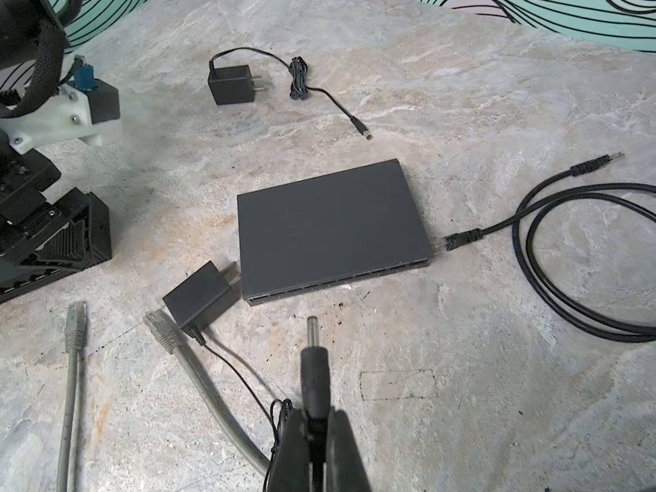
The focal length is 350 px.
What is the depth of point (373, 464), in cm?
23.7
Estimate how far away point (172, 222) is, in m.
0.364
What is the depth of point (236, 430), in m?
0.257
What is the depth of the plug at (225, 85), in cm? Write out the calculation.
Actual size ~ 5.5 cm
Opposite edges: (209, 86), (253, 84)
Size in pixels = sqrt((253 - 209)**2 + (86 - 84)**2) = 44 px
Depth = focal length * actual size / size in pixels = 350 * 5.5 / 44 = 43.8 cm
